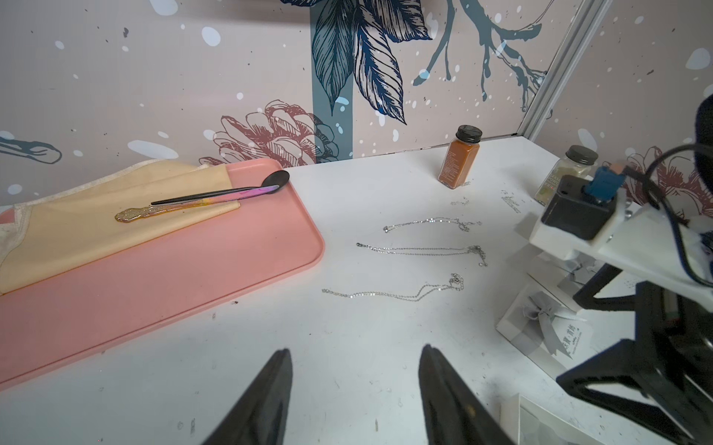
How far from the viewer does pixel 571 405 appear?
25.0cm

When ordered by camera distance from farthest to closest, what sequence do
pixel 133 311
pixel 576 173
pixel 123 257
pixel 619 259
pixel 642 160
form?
pixel 642 160, pixel 576 173, pixel 123 257, pixel 133 311, pixel 619 259

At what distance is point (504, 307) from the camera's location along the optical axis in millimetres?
322

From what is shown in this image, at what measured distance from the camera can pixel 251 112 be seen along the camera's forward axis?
17.65 inches

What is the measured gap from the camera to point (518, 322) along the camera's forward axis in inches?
11.06

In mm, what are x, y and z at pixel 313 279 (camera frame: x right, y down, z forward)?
(-53, 75, 324)

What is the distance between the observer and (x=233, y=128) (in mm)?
450

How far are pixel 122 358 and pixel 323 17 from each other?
500 mm

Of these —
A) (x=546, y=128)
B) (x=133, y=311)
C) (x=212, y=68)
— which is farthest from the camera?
(x=546, y=128)

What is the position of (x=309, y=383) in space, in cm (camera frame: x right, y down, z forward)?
(-4.4, 15.1, 24.2)

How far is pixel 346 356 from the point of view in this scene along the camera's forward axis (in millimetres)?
263

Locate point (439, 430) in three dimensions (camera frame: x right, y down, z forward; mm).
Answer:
(27, 62, 78)

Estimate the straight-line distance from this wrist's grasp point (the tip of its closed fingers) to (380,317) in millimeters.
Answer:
212

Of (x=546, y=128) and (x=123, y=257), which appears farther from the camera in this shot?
(x=546, y=128)

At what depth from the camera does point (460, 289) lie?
336mm

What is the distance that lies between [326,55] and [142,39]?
0.264 metres

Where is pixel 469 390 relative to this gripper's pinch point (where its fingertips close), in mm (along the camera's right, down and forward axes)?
(33, -4, -23)

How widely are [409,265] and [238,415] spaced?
31.1 cm

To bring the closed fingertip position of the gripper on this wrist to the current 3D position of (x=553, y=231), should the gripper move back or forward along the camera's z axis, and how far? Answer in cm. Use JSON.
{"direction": "forward", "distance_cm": 8.7}

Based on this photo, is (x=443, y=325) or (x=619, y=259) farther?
(x=443, y=325)

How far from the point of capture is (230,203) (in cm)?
39.3

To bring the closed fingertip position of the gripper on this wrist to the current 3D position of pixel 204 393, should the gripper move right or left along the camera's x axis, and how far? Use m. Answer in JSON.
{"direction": "left", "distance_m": 0.138}

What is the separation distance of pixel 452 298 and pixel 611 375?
172 mm

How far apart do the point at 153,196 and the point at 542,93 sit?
37.06 inches

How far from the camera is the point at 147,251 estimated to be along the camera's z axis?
32.7 cm

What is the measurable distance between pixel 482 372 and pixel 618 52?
739 millimetres

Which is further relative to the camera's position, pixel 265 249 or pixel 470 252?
pixel 470 252
